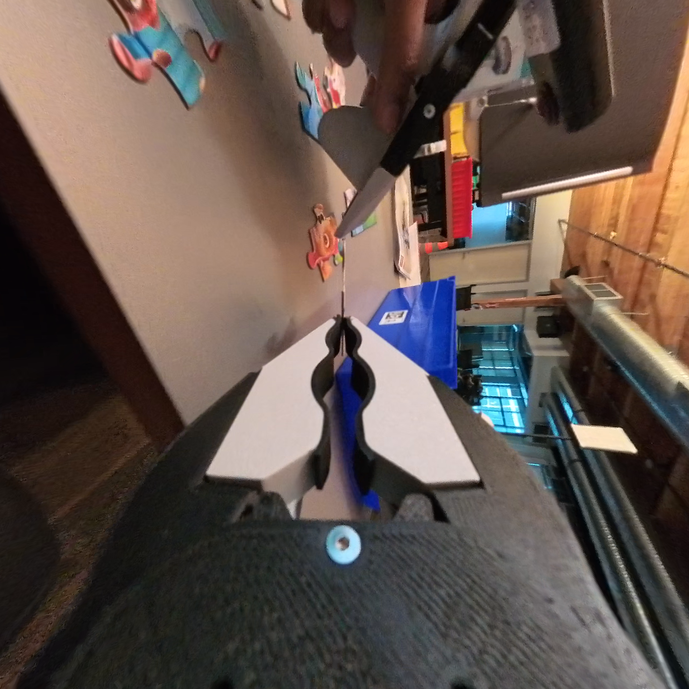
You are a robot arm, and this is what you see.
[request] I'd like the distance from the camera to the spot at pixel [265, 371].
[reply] 3.8 in
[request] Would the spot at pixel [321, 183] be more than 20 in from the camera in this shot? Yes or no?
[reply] no
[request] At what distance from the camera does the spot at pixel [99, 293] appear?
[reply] 3.9 in
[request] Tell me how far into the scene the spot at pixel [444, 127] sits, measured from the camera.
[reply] 57.8 in
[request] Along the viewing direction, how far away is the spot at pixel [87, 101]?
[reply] 3.6 in
